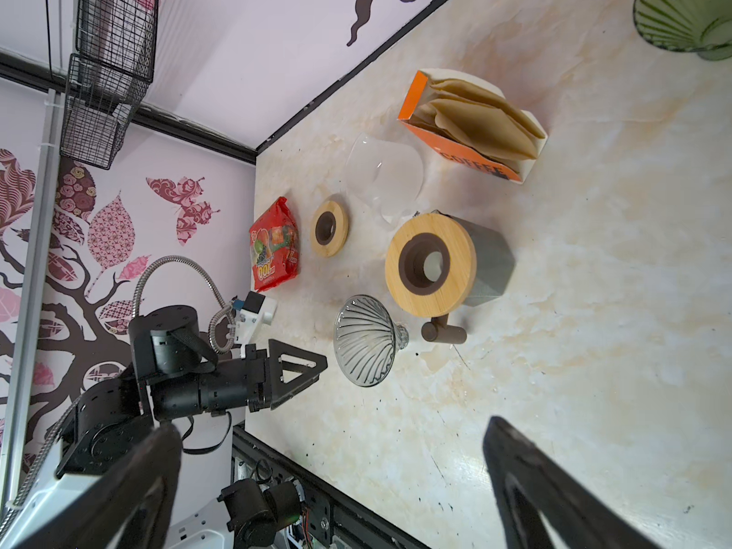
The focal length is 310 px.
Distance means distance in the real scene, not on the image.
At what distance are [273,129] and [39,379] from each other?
74.0cm

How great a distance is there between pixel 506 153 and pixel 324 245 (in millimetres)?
323

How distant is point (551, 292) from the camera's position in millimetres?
345

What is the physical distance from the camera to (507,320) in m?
0.373

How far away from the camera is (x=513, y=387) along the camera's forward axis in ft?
1.195

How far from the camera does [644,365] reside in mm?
296

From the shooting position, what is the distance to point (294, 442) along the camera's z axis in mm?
624

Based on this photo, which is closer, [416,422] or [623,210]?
[623,210]

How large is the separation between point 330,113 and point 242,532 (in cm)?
71.7

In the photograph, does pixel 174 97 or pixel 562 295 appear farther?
pixel 174 97

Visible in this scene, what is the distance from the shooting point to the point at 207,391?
0.351 metres

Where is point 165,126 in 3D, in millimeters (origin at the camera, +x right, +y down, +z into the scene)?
(-513, -355, 719)

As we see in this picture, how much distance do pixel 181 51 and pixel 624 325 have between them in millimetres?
798

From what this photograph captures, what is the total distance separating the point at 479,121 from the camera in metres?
0.351

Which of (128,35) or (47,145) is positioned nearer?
(128,35)

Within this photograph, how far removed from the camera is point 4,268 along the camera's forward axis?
1.674ft

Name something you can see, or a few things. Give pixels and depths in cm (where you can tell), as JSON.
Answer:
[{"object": "orange box", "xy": [465, 159]}, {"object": "green cone", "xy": [702, 29]}, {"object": "paper filters", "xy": [474, 119], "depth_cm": 34.9}]

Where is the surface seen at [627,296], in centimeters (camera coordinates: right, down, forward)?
(23.1, 1.7, 30.7)
